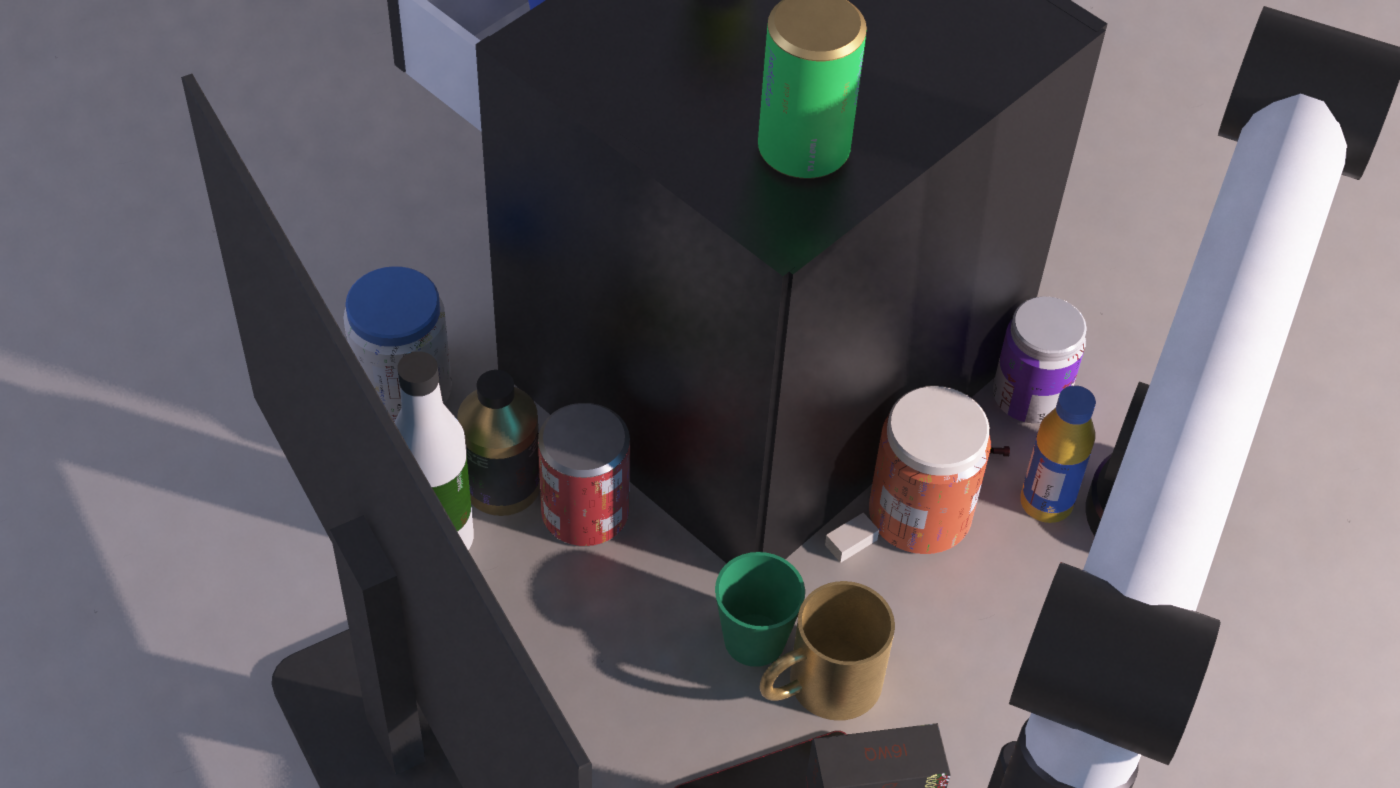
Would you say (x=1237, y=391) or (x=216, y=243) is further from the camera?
(x=216, y=243)

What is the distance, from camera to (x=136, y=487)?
1.756 meters

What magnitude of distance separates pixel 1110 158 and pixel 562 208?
0.683m

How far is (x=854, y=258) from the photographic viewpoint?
4.814 feet

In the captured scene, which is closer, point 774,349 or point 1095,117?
point 774,349

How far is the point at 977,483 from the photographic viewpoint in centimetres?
168.4

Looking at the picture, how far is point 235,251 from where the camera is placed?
1.486m

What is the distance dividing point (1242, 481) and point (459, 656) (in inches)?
31.68

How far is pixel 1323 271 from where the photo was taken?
1.950 m

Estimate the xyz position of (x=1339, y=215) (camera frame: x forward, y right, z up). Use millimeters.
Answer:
(1994, 616, 172)

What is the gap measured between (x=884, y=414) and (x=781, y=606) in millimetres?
180

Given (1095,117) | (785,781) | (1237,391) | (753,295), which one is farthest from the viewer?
(1095,117)

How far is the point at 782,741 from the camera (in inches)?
64.31

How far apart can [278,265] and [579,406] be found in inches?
15.58

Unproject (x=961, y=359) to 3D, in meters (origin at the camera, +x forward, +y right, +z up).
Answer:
(1.764, 0.223, 0.029)

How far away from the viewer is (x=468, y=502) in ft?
5.535

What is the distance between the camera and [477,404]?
1.671m

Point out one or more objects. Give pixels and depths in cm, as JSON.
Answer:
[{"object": "bottle", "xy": [500, 445], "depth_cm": 167.3}]
